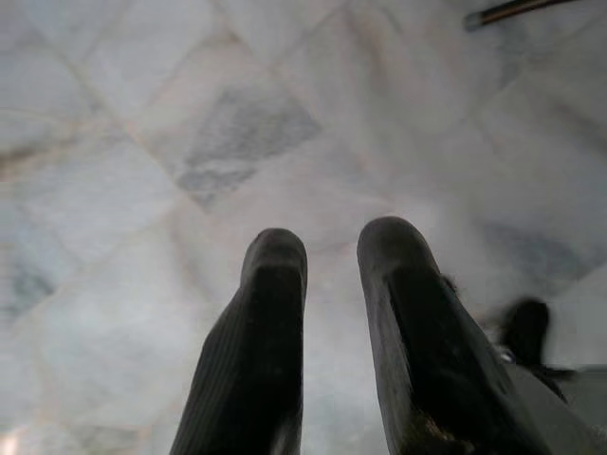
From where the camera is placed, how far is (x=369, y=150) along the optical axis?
64.3 centimetres

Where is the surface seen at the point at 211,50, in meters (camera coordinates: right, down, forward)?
(-0.167, -0.306, 0.669)

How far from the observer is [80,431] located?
68.9 centimetres

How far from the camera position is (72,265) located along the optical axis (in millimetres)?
689

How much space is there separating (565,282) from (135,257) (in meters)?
0.724

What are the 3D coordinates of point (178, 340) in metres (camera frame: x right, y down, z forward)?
(-0.224, 0.201, 0.672)

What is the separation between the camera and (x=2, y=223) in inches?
27.75

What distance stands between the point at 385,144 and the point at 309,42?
21.9 centimetres

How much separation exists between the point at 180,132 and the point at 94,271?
29.3 centimetres

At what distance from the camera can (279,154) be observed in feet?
2.153

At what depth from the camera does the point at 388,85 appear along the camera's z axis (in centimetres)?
64.2

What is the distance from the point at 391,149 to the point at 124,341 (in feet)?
1.879

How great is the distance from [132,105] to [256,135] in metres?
0.234

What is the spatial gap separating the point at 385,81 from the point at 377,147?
0.365 feet

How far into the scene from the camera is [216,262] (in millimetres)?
666

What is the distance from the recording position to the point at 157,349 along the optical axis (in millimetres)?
675

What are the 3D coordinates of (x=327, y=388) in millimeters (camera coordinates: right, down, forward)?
(35, 274, 647)

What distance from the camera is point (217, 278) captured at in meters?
0.666
